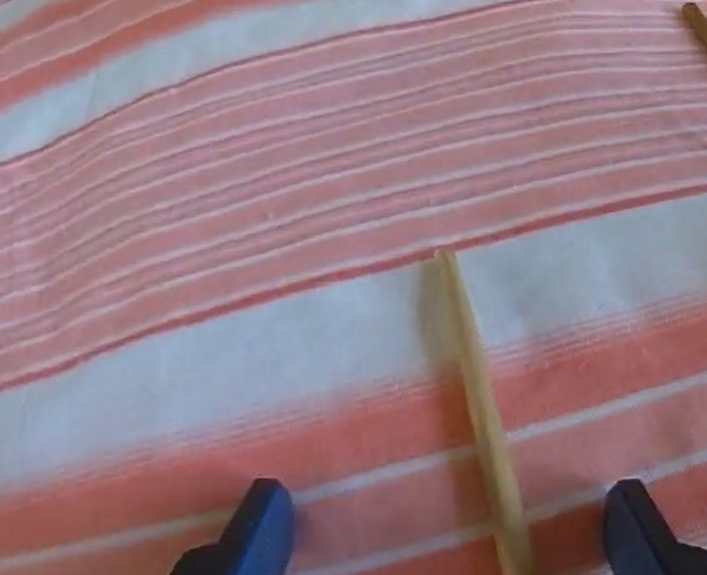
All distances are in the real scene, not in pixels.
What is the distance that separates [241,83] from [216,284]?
0.220ft

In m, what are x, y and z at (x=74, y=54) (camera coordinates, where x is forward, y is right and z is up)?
(0.197, -0.106, 0.086)

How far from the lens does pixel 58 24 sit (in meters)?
0.21

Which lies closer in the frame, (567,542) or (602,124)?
(567,542)

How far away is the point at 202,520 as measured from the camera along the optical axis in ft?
0.40

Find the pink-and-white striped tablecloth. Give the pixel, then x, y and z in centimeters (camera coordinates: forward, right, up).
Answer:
(107, 238), at (15.7, -6.8, 1.4)

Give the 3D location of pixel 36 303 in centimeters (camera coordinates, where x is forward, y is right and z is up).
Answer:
(15.2, -8.8, -0.3)

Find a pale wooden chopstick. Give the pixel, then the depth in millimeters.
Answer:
[500,462], 117 millimeters

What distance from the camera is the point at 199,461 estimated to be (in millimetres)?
127

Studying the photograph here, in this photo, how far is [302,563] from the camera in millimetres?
115

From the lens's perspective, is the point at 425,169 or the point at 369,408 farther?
the point at 425,169

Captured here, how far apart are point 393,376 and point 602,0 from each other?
0.466ft

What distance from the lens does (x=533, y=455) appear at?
0.384ft

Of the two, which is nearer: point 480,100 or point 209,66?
point 480,100

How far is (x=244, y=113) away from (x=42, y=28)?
0.12 meters

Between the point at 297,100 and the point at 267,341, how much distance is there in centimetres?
7.2

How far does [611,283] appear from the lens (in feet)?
0.43

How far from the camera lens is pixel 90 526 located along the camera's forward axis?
4.88 inches

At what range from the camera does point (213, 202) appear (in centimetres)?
15.6
